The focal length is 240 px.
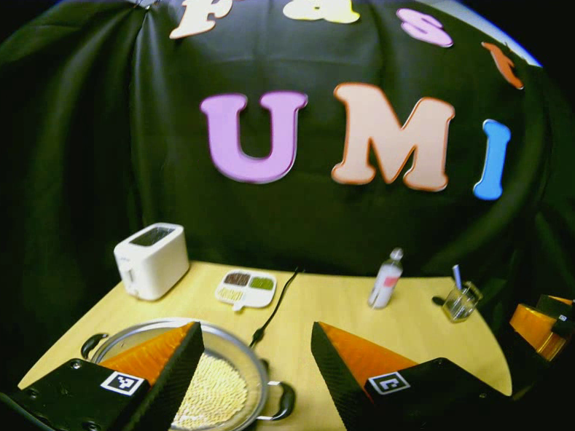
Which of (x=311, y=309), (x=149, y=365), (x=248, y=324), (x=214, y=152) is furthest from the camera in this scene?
(x=214, y=152)

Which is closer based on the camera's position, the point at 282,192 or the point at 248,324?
the point at 248,324

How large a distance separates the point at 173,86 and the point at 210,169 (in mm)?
346

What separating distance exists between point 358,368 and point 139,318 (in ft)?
1.841

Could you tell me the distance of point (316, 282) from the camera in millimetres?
682

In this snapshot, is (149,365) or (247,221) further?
(247,221)

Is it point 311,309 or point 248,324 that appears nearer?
point 248,324

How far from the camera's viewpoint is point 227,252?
29.76 inches

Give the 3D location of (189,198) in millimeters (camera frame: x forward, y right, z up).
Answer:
(698, -314, 65)

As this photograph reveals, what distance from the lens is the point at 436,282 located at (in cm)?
67.6

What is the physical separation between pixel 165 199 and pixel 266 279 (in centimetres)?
45.0

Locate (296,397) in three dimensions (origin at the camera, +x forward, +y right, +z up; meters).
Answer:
(0.289, 0.032, -0.361)

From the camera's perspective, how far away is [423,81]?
0.460 m

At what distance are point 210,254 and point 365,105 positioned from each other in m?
0.717

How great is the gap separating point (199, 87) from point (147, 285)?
2.148 ft

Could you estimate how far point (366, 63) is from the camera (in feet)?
1.556

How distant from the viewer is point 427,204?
0.598 meters

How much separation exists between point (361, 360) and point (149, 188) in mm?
811

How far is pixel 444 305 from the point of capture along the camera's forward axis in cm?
52.1

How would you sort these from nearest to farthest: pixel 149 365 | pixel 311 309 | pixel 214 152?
1. pixel 149 365
2. pixel 311 309
3. pixel 214 152

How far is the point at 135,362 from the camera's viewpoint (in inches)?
2.72

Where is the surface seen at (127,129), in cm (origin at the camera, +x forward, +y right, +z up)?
(61.9, -54.3, 35.3)

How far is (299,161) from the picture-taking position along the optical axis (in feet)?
2.009
